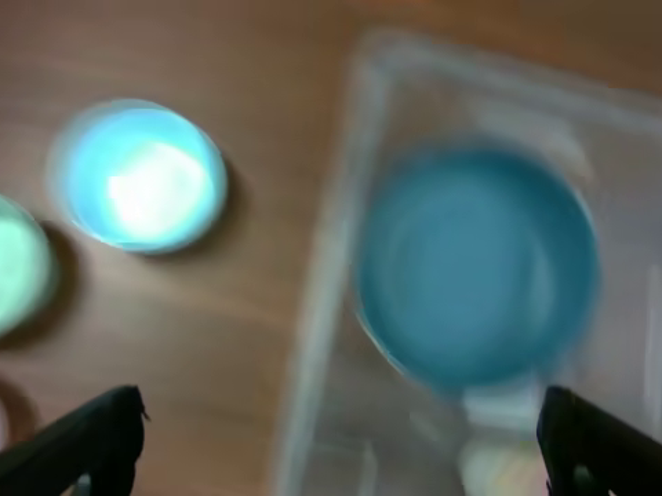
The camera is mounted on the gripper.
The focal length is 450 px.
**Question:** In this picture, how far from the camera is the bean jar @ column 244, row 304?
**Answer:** bean jar not visible

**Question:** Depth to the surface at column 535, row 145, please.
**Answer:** roughly 45.7 cm

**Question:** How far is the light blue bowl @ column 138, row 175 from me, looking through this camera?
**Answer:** roughly 40.9 cm

